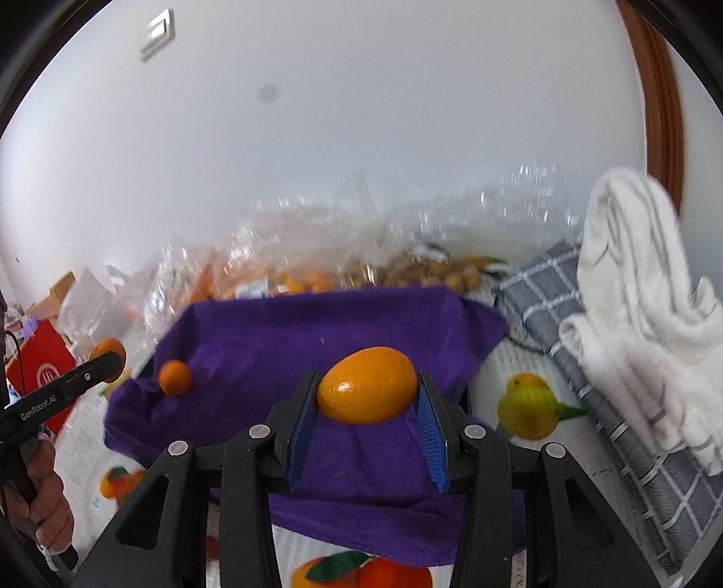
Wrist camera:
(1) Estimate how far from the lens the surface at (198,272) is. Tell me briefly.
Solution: Looking through the camera, the surface at (198,272) is about 13.8 in away.
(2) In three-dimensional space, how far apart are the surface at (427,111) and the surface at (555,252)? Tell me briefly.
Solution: Measured in 3D, the distance from the surface at (427,111) to the surface at (555,252) is 8.8 in.
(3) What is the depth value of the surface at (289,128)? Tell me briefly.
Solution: The surface at (289,128) sits 11.9 in from the camera.
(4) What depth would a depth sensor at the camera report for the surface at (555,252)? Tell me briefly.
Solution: In this image, the depth of the surface at (555,252) is roughly 9.5 in.
